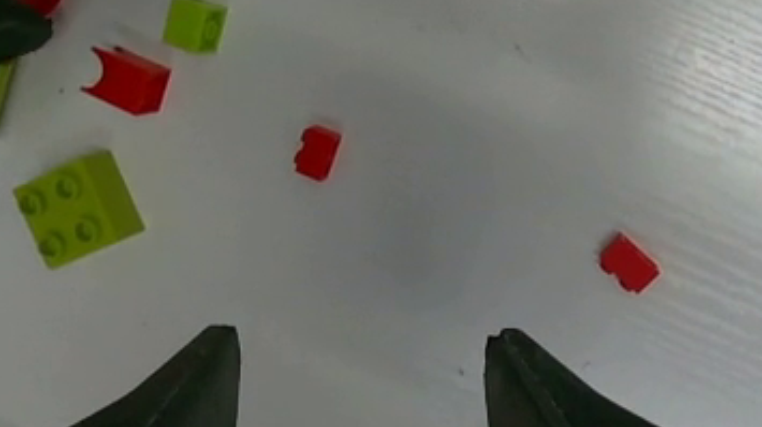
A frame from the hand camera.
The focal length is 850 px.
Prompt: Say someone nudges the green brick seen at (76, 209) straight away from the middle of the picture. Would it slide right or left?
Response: left

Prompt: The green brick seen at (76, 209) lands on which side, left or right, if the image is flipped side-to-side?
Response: right

